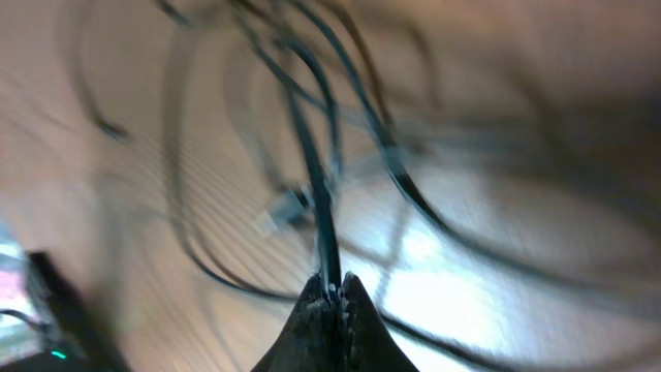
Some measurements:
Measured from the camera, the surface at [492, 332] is 14.4 cm away.
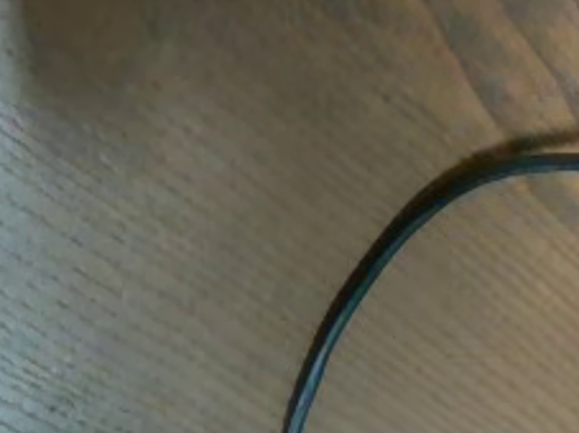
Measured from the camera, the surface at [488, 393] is 23.4 cm away.
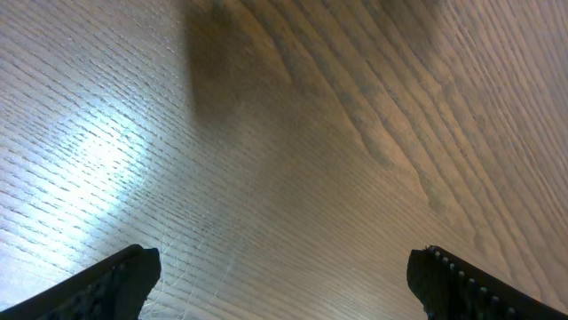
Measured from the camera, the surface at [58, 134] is 15.4 cm away.
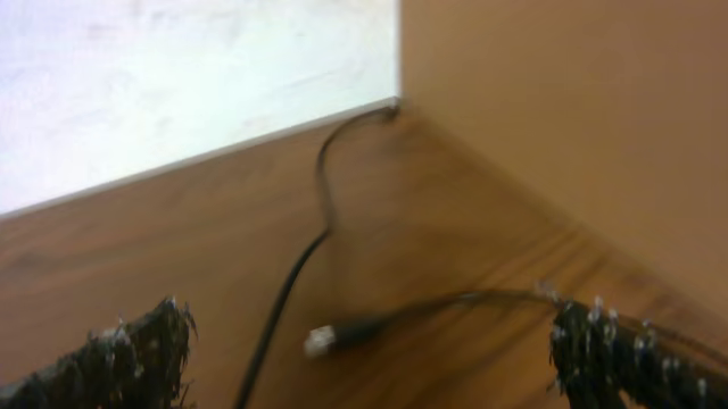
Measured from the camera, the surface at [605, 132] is 23.7 cm away.
